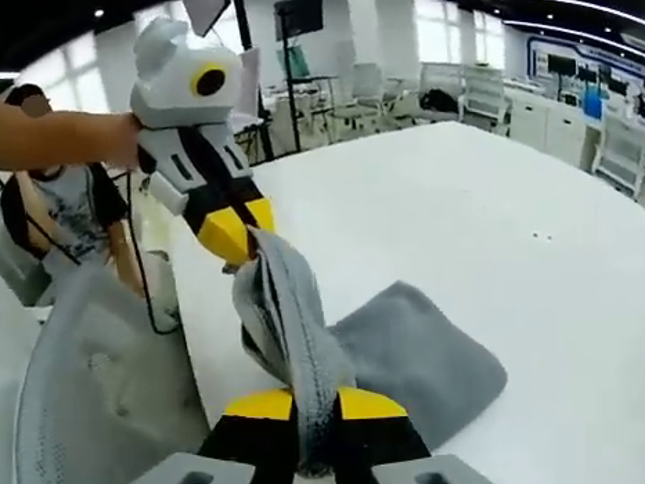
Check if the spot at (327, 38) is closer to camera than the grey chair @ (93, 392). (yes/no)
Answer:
no
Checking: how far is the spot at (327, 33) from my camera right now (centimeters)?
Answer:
Maybe 412 centimeters.
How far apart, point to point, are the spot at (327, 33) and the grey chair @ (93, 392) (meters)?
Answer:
They're about 5.44 meters apart.
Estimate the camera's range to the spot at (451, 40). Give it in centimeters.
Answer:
The spot at (451, 40) sits about 451 centimeters away.
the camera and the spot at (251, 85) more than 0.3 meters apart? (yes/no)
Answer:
yes
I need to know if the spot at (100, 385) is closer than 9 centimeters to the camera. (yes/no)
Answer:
no
